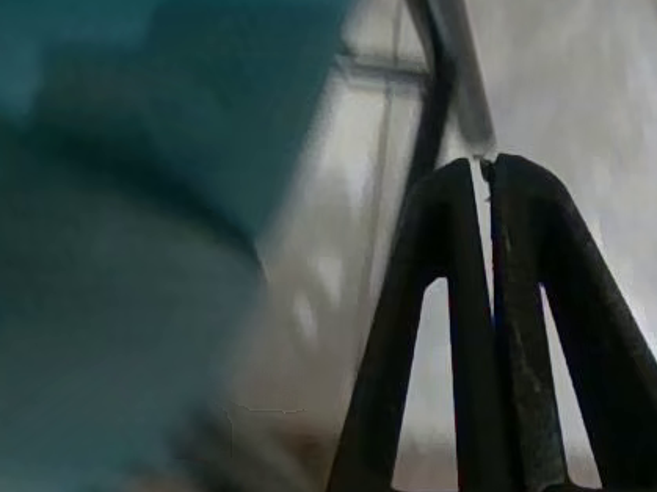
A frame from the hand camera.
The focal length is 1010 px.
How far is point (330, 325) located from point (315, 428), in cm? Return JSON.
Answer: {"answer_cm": 7.9}
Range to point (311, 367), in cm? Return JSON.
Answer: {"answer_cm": 78.0}
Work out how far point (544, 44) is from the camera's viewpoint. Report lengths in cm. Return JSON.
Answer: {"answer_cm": 83.7}
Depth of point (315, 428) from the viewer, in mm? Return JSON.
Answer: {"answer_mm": 767}
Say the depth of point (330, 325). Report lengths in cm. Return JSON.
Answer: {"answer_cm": 78.7}
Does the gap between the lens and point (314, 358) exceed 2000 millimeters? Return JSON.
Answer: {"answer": false}
